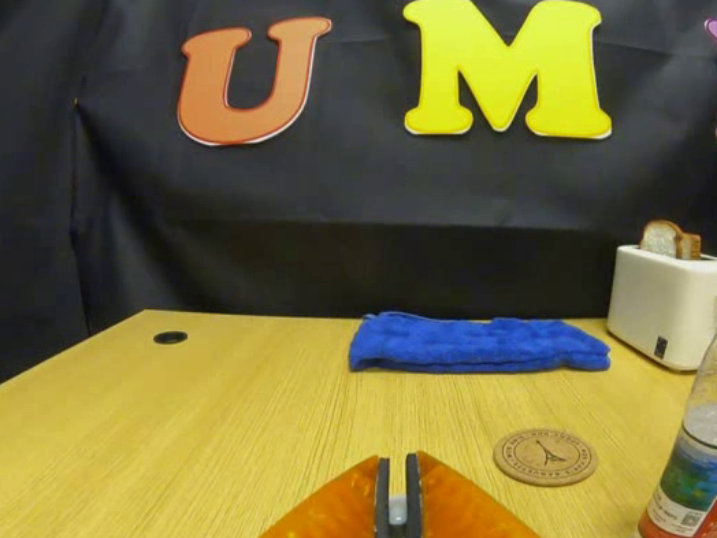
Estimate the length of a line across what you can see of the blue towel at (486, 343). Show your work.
Actual size ≈ 33.0 cm
Opposite edges: (352, 341), (607, 346)
Size in the image = √((607 - 352)² + (346 - 341)²) = 255 px
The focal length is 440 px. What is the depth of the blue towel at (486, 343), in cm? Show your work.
Depth = focal length × actual size / size in the image = 440 × 33.0 / 255 = 56.9 cm
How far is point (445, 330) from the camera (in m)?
0.58
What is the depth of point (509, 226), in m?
0.65
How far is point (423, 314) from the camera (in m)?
0.70
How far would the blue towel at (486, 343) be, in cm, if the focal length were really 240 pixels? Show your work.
Depth = focal length × actual size / size in the image = 240 × 33.0 / 255 = 31.1 cm
